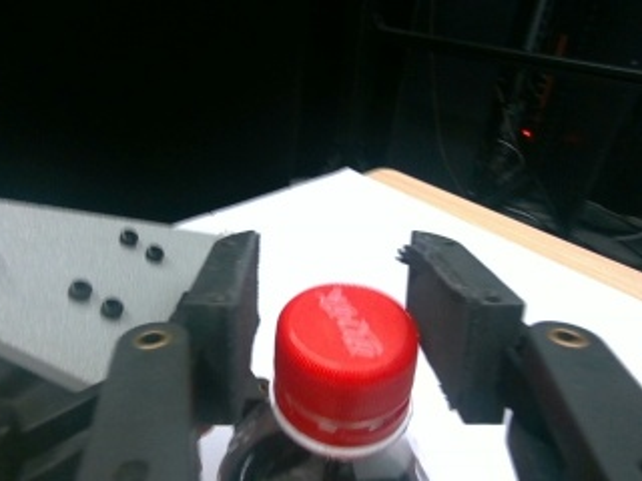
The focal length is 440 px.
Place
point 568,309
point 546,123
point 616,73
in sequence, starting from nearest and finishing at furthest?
point 568,309, point 616,73, point 546,123

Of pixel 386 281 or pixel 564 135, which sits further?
pixel 564 135

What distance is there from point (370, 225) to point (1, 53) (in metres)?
0.726

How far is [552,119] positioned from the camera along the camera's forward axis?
187.2 centimetres

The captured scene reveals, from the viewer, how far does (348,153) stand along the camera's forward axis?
160.0cm

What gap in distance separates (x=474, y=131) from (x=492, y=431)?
1411mm

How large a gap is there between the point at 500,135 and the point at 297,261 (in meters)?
1.764

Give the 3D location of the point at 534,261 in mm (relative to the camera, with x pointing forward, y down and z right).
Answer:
(488, 23, 232)

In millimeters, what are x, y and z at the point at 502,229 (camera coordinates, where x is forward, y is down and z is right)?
(567, -14, 230)

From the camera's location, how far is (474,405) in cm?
7.8

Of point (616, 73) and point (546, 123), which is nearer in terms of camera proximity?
point (616, 73)

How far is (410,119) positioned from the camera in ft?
5.125

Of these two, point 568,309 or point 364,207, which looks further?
point 364,207

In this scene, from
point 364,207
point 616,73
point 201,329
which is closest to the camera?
point 201,329

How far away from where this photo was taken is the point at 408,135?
159.2 cm

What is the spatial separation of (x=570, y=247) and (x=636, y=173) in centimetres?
142.6

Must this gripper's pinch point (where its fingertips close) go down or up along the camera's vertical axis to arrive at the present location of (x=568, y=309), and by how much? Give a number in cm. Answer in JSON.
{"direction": "down", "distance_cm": 5.9}

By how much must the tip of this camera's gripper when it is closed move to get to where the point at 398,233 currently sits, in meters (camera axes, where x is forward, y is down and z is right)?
(0.408, -0.015, 0.088)

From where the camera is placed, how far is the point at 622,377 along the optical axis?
0.061 metres

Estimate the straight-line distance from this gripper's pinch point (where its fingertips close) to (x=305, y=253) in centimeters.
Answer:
35.6

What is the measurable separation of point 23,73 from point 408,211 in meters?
0.746

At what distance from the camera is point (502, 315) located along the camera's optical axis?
0.236 feet

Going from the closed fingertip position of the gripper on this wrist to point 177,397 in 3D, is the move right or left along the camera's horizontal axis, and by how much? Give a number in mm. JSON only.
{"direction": "left", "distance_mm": 21}

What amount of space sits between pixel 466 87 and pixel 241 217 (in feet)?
4.007

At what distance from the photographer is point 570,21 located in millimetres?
1727

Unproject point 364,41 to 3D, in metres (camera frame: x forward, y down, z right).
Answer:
(1.401, -0.640, 0.136)

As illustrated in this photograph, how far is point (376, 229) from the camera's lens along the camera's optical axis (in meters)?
0.523
